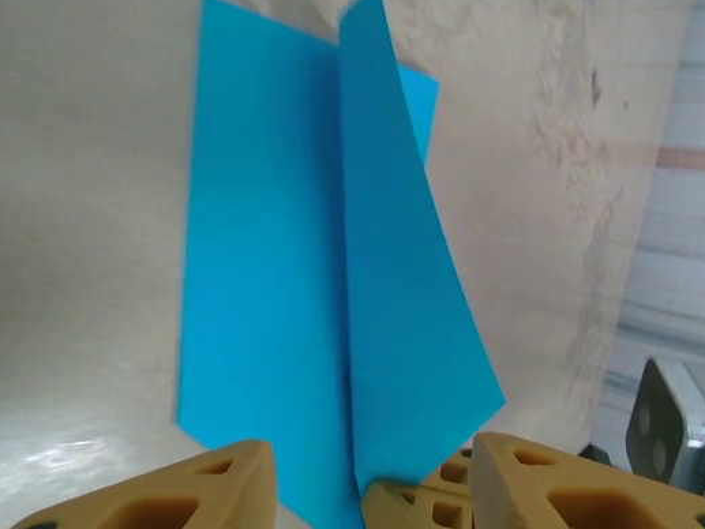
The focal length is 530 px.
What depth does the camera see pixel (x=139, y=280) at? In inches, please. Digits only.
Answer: 4.6
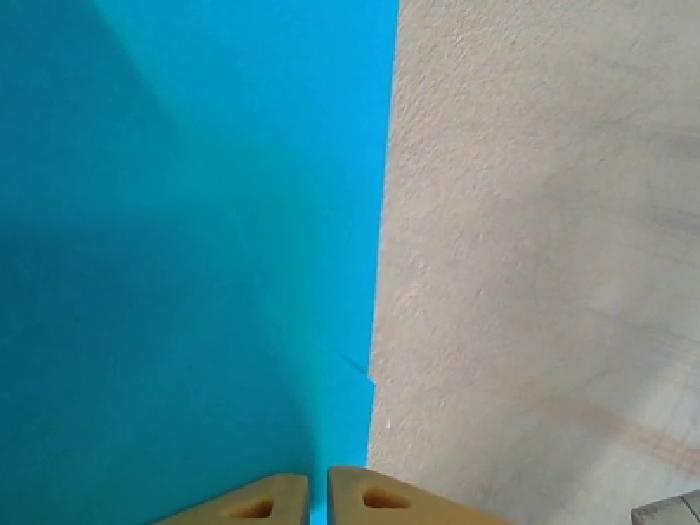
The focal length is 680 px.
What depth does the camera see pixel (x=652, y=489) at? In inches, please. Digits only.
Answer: 14.5
